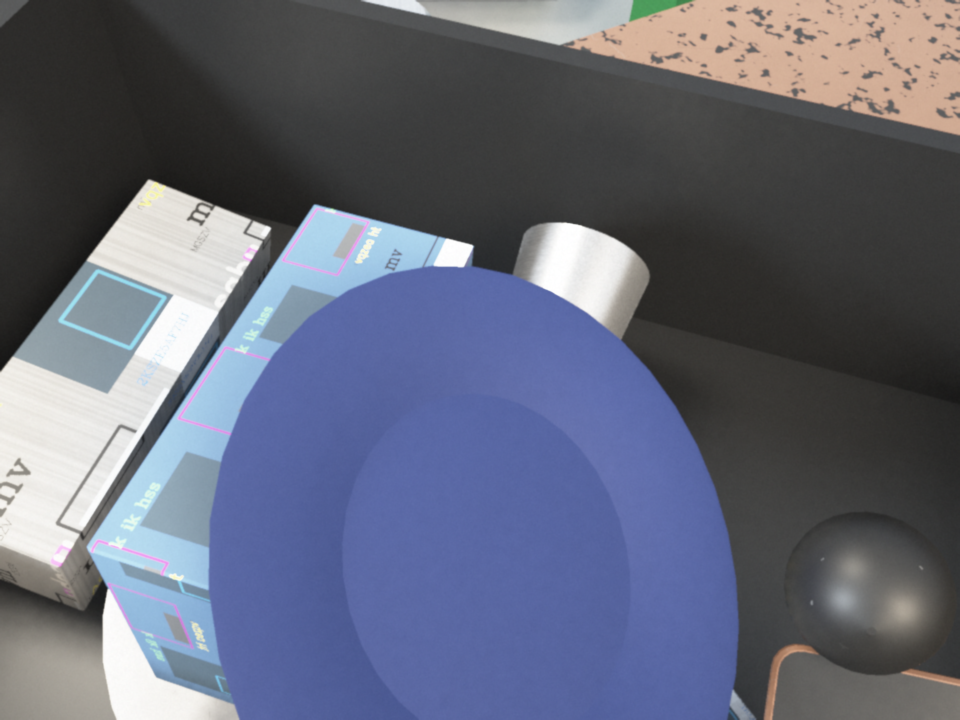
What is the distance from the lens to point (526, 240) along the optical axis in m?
0.452

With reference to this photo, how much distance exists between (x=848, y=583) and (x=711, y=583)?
1.82 inches

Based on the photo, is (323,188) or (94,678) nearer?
(94,678)

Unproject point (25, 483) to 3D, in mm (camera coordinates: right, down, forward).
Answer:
(-198, 54, 388)

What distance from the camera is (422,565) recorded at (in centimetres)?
26.8

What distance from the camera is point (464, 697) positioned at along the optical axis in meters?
0.261

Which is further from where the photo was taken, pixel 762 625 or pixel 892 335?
pixel 892 335

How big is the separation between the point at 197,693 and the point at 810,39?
65.8 centimetres

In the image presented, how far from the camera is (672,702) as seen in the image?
0.295 metres

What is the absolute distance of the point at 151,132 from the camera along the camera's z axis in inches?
21.48

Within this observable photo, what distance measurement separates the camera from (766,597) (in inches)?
17.51

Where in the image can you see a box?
(113, 377)

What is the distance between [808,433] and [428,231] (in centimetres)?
25.0

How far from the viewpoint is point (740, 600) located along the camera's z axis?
0.443 m

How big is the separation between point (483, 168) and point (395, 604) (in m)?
0.288

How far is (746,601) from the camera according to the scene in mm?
443

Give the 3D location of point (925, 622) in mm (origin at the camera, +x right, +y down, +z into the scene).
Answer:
(147, 86, 293)

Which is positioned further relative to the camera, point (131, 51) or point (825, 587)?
point (131, 51)
